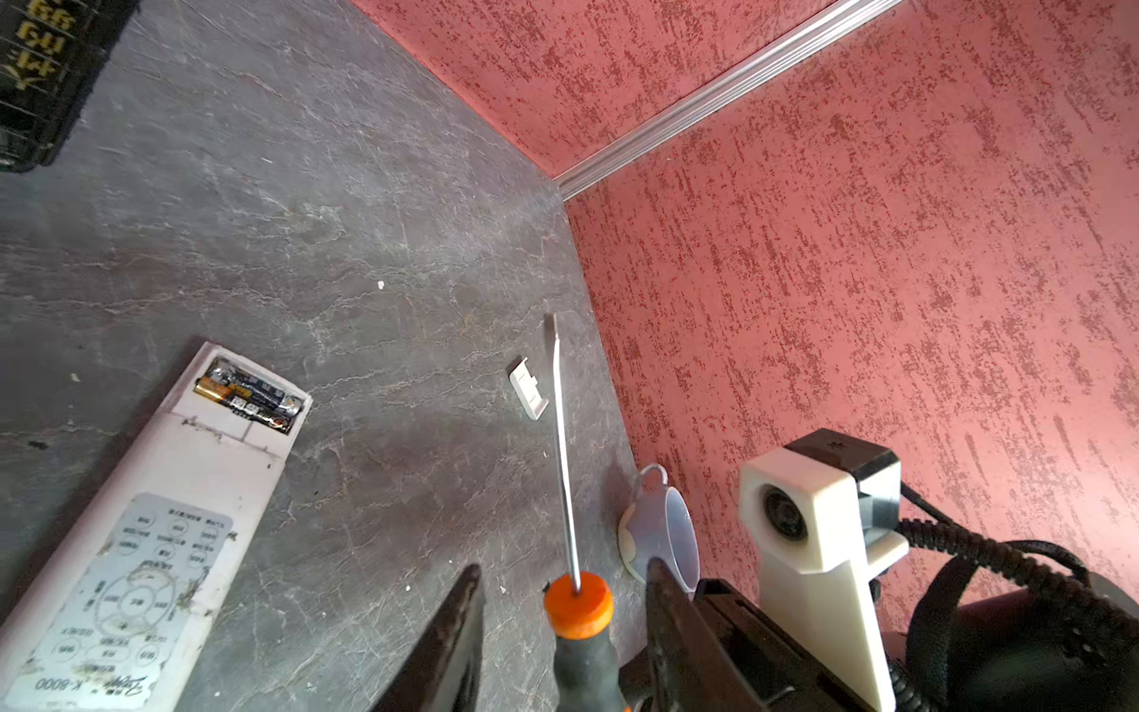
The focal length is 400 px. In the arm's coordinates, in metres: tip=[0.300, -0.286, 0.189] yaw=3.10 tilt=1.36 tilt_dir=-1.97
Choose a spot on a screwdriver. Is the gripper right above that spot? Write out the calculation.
Screwdriver: pixel (579, 597)
Where the gripper would land: (212, 640)
Error right in the picture ≈ 0.023 m
Error up in the picture ≈ 0.002 m
Picture right, in the arm's axes = (cos(yaw), sin(yaw)) = (cos(3.10), sin(3.10)) = (-0.999, 0.042)
Picture up, in the arm's axes = (-sin(yaw), cos(yaw)) = (-0.042, -0.999)
Move = error right * picture right + error up * picture up = 0.023 * (-0.999, 0.042) + 0.002 * (-0.042, -0.999) = (-0.023, -0.001) m
New position = tip + move = (0.300, -0.286) + (-0.023, -0.001) = (0.277, -0.287) m
Distance to move = sqrt((-0.023)^2 + (-0.001)^2) = 0.023 m
Lined up (within 0.02 m)? 0.023 >= 0.02, so no
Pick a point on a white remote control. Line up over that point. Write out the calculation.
White remote control: pixel (104, 631)
Where the gripper would land: (212, 640)
Error right in the picture ≈ -0.033 m
Error up in the picture ≈ 0.000 m
Picture right, in the arm's axes = (cos(yaw), sin(yaw)) = (cos(3.10), sin(3.10)) = (-0.999, 0.042)
Picture up, in the arm's axes = (-sin(yaw), cos(yaw)) = (-0.042, -0.999)
Move = error right * picture right + error up * picture up = -0.033 * (-0.999, 0.042) + 0.000 * (-0.042, -0.999) = (0.033, -0.001) m
New position = tip + move = (0.300, -0.286) + (0.033, -0.001) = (0.333, -0.287) m
Distance to move = sqrt(0.033^2 + (-0.001)^2) = 0.033 m
Lined up to begin with (within 0.02 m)? 0.033 >= 0.02, so no
